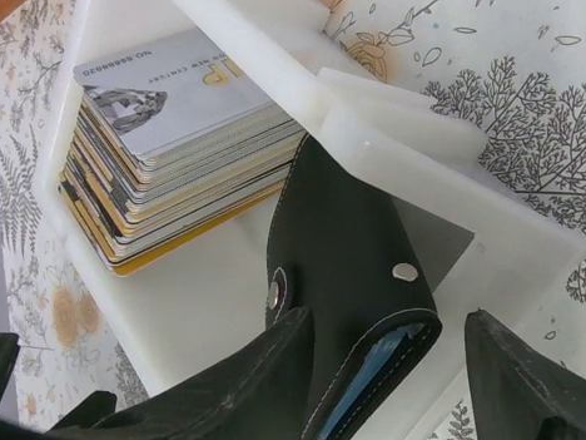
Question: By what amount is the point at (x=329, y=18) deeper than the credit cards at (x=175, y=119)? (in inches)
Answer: 1.3 inches.

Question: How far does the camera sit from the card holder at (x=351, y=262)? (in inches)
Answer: 6.2 inches.

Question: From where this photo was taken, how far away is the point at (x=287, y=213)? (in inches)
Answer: 8.2 inches.

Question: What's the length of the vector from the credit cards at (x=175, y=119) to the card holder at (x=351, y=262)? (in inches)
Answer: 3.1 inches.

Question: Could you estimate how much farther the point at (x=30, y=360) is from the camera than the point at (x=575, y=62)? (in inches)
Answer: 13.2 inches.

